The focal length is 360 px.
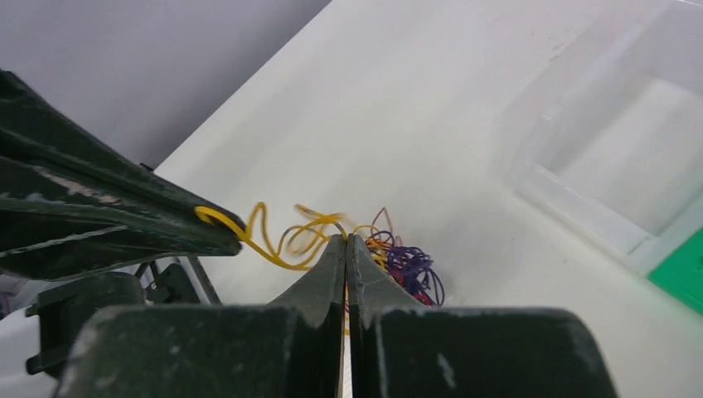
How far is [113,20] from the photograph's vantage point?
43.9cm

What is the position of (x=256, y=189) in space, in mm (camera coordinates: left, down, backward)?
(118, -14, -454)

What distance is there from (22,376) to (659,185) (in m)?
0.507

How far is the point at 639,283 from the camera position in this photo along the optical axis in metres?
0.271

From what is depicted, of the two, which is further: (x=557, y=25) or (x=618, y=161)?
(x=557, y=25)

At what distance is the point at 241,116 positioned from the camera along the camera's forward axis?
20.49 inches

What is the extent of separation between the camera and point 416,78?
0.429 m

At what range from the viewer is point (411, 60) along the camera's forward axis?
442 millimetres

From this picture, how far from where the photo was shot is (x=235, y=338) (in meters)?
0.033

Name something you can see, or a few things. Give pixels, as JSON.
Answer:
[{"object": "yellow cable", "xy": [283, 244]}]

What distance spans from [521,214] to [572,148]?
79mm

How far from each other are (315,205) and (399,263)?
4.95 inches

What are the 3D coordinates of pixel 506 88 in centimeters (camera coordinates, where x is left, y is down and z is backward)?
(-16.6, -11.9, -37.9)

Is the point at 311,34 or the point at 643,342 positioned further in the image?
the point at 311,34

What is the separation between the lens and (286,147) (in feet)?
1.517

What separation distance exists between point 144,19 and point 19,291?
0.456 metres

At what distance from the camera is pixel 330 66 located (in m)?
0.492

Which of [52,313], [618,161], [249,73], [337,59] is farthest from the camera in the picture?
[249,73]
